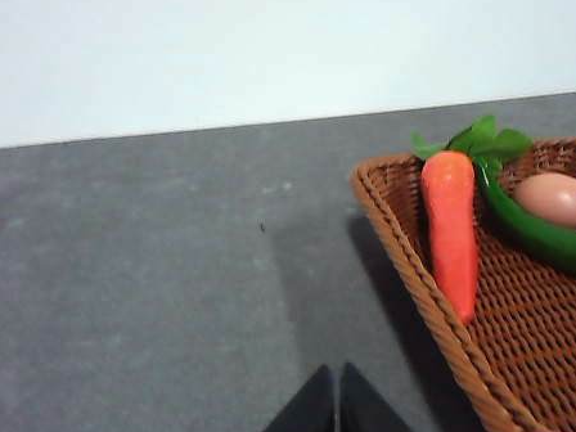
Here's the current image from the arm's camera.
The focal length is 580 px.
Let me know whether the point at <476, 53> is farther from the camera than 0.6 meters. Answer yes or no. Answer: yes
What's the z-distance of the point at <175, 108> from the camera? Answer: ~73.0 centimeters
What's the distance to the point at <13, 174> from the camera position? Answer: ~65.4 centimeters
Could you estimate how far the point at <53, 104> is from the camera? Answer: ~71.3 centimeters
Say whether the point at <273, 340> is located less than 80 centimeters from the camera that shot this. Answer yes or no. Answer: yes
